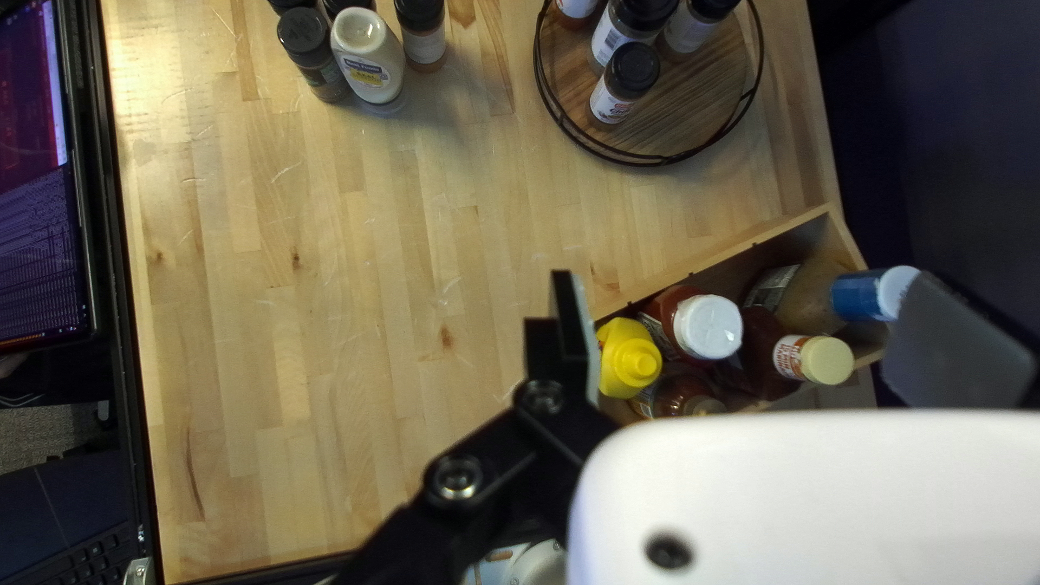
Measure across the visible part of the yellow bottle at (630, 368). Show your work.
Physical size: about 6.9 cm
Opposite edges: (627, 318), (632, 397)
Size in pixels = sqrt((632 - 627)^2 + (397 - 318)^2) = 79 px
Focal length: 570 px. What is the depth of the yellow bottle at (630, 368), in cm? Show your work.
Depth = focal length * physical size / size in pixels = 570 * 6.9 / 79 = 49.8 cm
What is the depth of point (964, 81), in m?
0.658
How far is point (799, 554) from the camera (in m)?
0.067
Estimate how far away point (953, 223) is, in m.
0.691
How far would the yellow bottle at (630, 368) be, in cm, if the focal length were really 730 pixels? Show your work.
Depth = focal length * physical size / size in pixels = 730 * 6.9 / 79 = 63.8 cm
